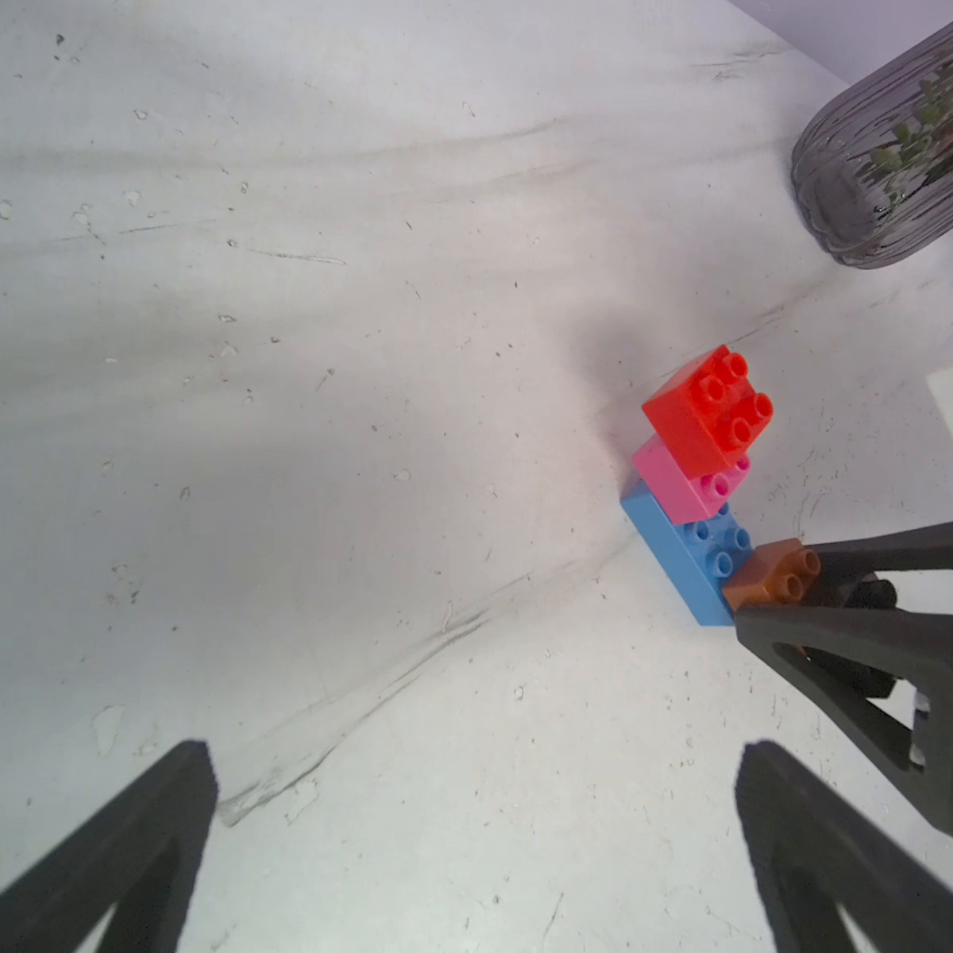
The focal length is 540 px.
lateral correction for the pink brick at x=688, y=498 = Right.
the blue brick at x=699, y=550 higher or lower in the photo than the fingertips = Higher.
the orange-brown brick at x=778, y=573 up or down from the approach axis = Down.
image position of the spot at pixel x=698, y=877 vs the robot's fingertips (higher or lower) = Lower.
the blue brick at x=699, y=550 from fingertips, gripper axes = Right 88mm, down 38mm, forward 118mm.
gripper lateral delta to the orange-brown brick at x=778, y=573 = Right 114mm.
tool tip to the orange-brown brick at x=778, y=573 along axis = 104mm.
